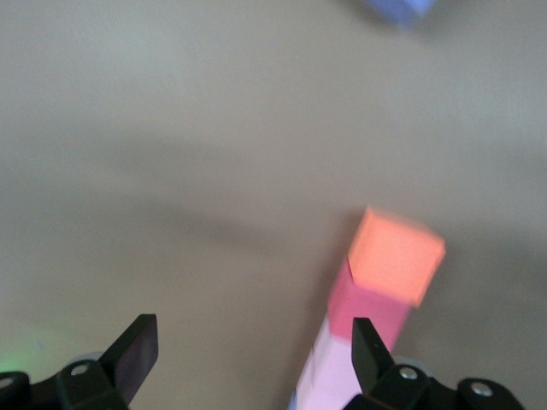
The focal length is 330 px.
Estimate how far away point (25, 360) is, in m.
0.44
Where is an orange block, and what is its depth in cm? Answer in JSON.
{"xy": [396, 255], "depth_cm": 29.8}
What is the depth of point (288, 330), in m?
0.39
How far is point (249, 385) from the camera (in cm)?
40.8
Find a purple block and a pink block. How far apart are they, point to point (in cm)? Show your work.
Purple block: at (403, 13), depth: about 29.8 cm
Pink block: at (350, 301), depth: about 30.9 cm
Difference in the image plane: about 26.8 cm
Depth difference = 30.9 - 29.8 = 1.1 cm
Total distance = sqrt(difference in the image plane^2 + depth difference^2) = sqrt(26.8^2 + 1.1^2) = 26.8 cm
